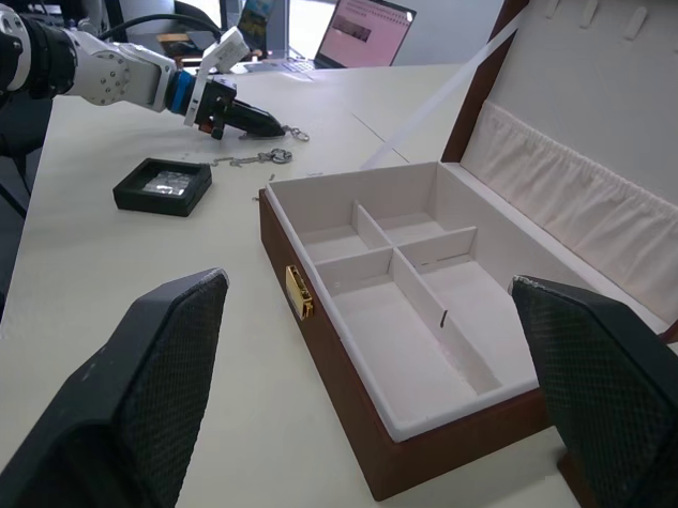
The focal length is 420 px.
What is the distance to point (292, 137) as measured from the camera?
1.756ft

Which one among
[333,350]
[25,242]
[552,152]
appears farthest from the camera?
[25,242]

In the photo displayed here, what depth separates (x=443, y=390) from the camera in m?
0.256

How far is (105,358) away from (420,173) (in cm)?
34.5

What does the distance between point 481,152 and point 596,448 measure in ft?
1.068

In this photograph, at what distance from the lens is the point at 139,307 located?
0.240ft

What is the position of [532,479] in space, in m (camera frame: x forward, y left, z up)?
(0.219, -0.102, -0.119)

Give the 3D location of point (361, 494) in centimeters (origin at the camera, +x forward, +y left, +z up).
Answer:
(21.0, -1.1, -12.1)

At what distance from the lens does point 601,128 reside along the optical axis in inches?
10.60

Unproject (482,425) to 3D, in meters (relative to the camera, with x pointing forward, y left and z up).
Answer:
(0.197, -0.068, -0.081)

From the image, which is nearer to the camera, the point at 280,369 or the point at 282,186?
the point at 280,369

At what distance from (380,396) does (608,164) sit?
0.696 feet

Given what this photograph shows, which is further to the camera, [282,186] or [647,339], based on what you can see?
[282,186]

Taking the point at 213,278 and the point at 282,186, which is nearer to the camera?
the point at 213,278

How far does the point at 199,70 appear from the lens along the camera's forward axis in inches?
17.76

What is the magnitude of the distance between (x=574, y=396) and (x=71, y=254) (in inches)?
14.52

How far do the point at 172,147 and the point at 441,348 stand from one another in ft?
1.269

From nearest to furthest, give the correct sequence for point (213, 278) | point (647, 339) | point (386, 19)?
1. point (647, 339)
2. point (213, 278)
3. point (386, 19)

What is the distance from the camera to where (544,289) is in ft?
0.295

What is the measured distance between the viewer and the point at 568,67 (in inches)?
11.28

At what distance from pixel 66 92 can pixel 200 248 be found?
0.218 meters

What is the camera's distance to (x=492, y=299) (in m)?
0.321

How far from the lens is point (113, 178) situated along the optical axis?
427 mm
